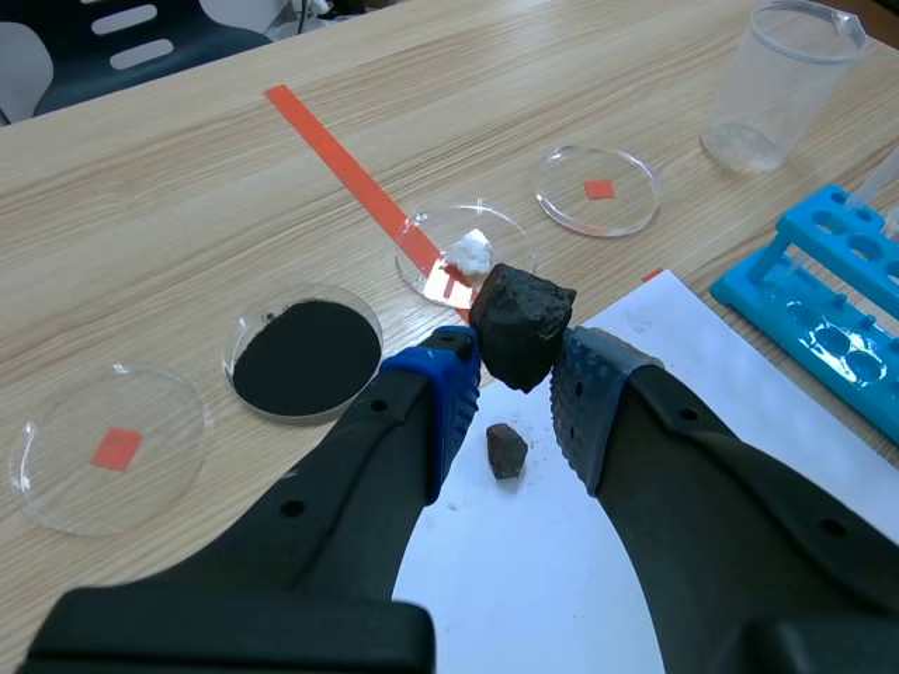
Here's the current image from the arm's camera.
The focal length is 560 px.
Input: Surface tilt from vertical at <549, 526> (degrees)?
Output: 90°
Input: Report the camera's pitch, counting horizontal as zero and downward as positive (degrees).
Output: 56°
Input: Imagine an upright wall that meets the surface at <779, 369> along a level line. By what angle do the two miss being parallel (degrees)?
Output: 90°
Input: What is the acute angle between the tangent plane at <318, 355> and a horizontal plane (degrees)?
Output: 2°
